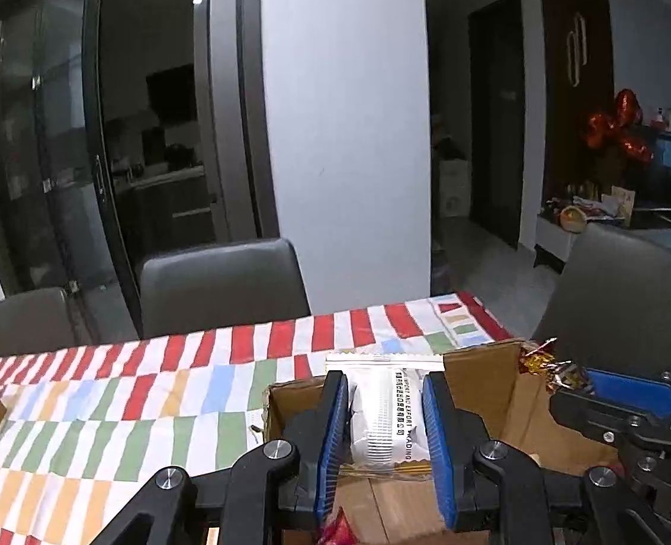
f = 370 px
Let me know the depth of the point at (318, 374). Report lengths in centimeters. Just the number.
51.7
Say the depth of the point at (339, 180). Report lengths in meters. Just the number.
1.330
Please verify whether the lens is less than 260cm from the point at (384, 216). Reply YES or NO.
YES.
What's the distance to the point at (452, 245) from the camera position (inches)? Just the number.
114.7
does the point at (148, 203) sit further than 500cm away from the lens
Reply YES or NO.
NO.
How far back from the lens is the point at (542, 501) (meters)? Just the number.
0.053
